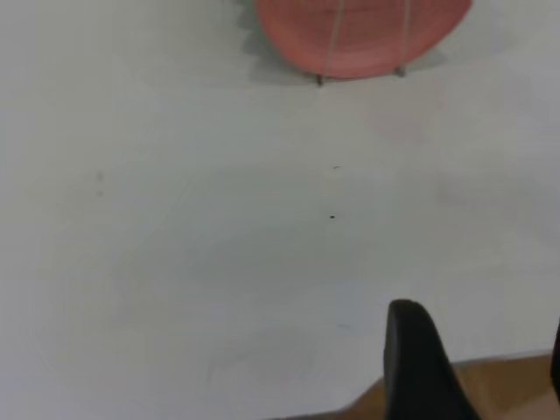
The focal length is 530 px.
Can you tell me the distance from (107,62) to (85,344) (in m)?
0.290

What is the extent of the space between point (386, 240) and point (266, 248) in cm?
10.3

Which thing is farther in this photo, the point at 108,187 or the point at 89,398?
the point at 108,187

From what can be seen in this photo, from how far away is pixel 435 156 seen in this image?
19.61 inches

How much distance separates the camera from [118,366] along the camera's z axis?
41.3 centimetres

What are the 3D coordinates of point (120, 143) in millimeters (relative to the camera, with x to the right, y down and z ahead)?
(-156, -69, 508)

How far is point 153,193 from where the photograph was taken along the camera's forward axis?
48.3cm

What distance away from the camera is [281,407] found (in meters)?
0.398

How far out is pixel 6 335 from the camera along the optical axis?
16.74 inches

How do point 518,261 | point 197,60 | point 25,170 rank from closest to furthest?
point 518,261 → point 25,170 → point 197,60

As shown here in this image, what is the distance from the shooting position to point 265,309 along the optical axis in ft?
1.418

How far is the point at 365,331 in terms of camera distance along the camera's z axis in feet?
1.388

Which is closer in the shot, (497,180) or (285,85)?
(497,180)

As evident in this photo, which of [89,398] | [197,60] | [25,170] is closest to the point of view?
[89,398]

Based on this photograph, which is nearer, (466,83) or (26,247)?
(26,247)

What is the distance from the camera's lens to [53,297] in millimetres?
440

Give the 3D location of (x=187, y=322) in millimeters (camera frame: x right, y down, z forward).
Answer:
(-78, 85, 428)

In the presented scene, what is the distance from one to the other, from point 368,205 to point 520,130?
167 millimetres

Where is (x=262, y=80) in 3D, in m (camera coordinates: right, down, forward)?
(-0.024, -0.138, 0.542)

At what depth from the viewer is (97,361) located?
1.362 ft

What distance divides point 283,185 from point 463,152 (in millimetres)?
170

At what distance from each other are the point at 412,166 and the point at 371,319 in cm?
15.2

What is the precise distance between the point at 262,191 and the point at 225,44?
0.182m
